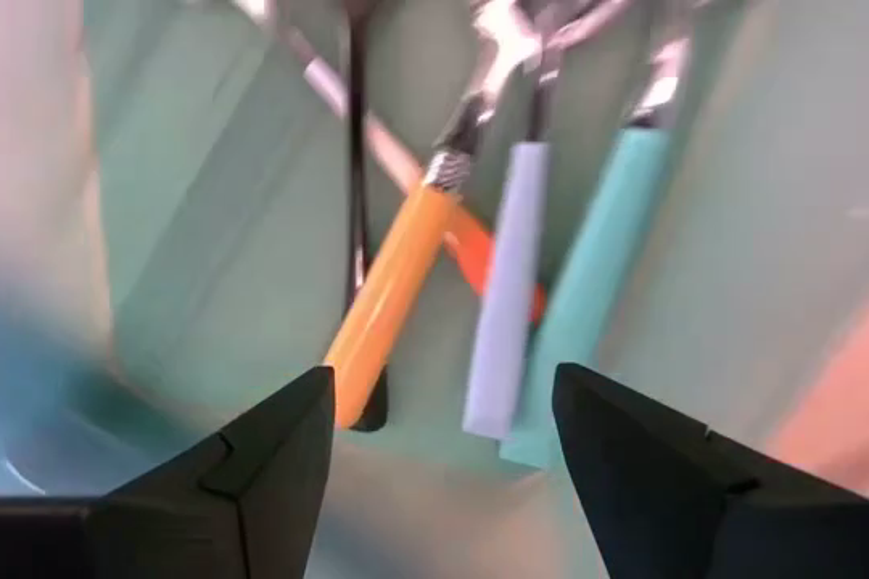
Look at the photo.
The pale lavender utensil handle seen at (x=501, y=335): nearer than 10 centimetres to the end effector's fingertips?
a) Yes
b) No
a
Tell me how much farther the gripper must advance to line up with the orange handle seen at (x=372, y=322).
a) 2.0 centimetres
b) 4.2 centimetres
b
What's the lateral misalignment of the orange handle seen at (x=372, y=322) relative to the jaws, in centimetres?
left by 1.7 centimetres
